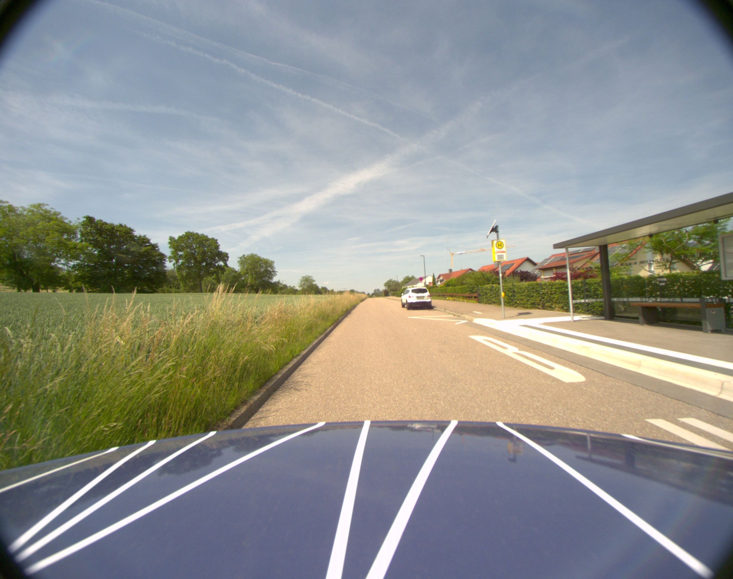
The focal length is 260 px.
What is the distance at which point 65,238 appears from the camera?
3712 centimetres

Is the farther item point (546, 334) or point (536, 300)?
point (536, 300)

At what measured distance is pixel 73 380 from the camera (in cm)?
205

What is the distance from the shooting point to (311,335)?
8151 mm

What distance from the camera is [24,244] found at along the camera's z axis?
33472 millimetres

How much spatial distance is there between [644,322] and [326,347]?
8.65 metres

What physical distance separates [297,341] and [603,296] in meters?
10.3

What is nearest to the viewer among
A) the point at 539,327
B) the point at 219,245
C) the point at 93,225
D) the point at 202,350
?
the point at 202,350

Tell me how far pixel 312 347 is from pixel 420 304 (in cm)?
1218

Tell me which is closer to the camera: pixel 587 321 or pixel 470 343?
pixel 470 343

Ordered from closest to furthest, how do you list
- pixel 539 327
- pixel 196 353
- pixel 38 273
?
pixel 196 353
pixel 539 327
pixel 38 273

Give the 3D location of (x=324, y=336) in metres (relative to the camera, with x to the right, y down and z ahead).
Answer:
(-1.48, 1.52, 8.80)

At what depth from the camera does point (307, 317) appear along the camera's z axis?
7965 millimetres

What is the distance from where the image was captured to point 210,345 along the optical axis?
3487mm

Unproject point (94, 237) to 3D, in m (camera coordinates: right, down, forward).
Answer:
(-43.01, -8.54, 40.42)

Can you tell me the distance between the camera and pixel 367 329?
10.9 metres

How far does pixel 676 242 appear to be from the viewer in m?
7.62

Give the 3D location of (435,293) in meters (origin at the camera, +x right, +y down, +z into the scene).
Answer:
(8.68, 0.10, 33.05)

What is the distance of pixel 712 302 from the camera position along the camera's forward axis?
6.29 m

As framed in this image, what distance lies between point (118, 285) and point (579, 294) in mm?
58790

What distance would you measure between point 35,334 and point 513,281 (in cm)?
2168

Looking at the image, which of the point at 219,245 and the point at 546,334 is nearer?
the point at 546,334

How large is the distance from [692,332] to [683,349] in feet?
6.98
